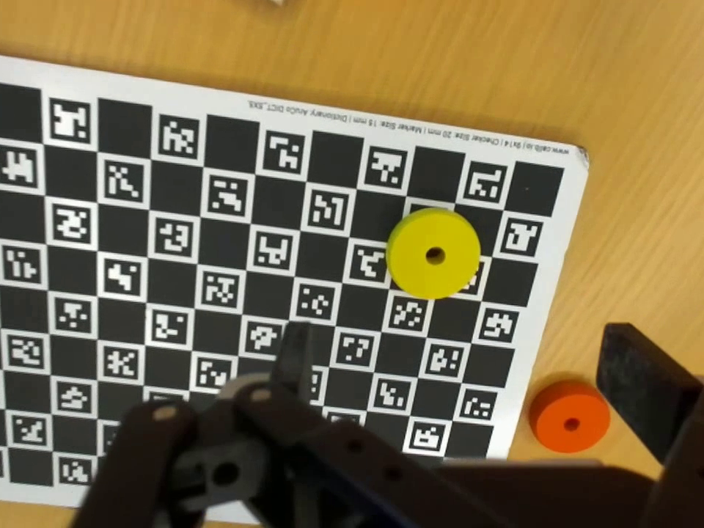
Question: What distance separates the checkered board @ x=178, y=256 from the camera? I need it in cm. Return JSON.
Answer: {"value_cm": 21.8}

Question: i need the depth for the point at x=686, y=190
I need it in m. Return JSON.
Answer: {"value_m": 0.221}

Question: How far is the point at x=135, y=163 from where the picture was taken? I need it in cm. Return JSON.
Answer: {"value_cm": 20.6}

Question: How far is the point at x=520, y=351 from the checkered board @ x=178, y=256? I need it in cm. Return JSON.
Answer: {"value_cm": 15.0}

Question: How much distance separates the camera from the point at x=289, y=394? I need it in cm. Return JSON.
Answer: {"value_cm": 11.6}

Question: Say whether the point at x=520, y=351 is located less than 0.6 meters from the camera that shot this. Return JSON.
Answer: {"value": true}

